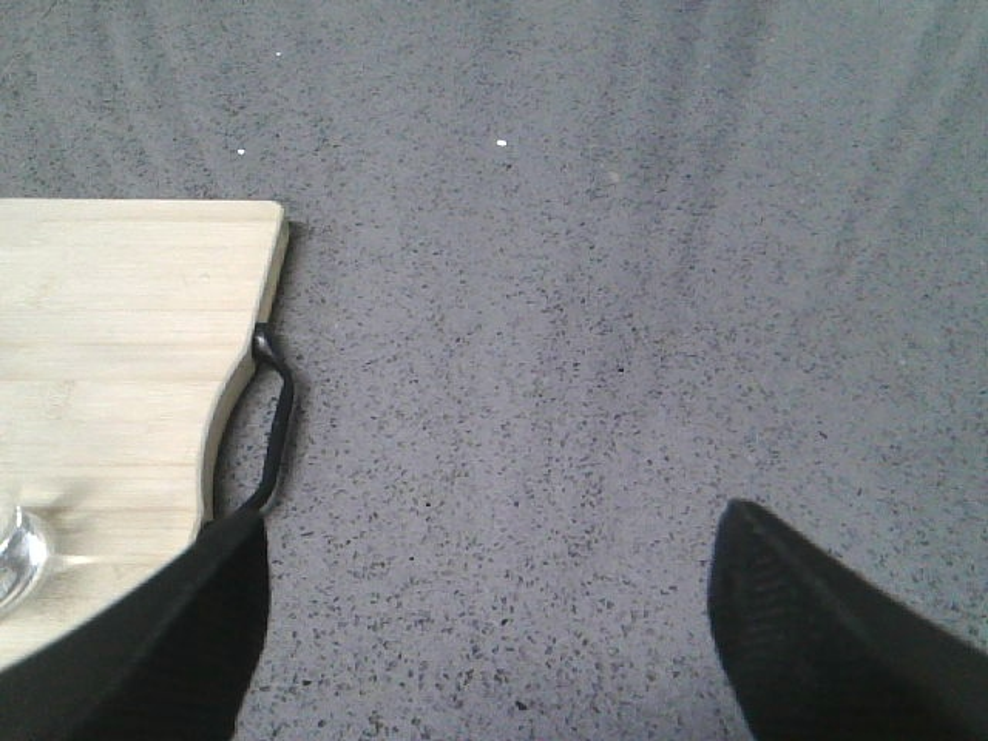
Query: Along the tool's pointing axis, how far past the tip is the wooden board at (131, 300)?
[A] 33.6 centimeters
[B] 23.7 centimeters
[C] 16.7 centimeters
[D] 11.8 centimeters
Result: B
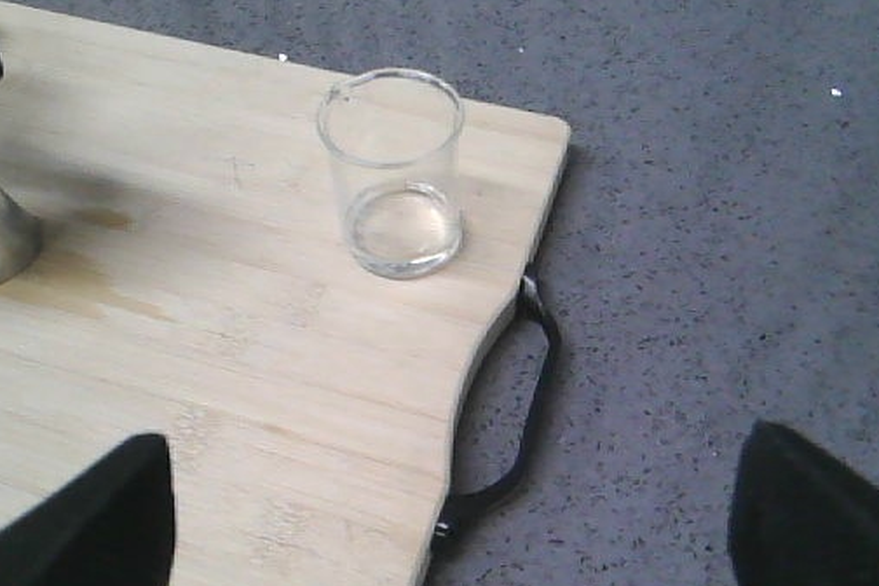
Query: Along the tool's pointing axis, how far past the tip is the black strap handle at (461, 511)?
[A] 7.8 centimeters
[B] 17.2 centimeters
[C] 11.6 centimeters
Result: C
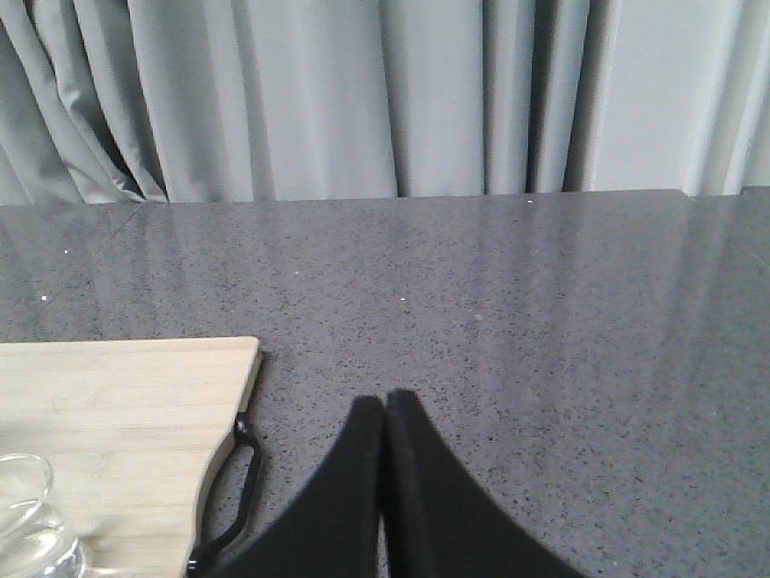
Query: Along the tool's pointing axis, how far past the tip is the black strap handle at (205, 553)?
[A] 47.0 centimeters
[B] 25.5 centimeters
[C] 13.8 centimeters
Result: C
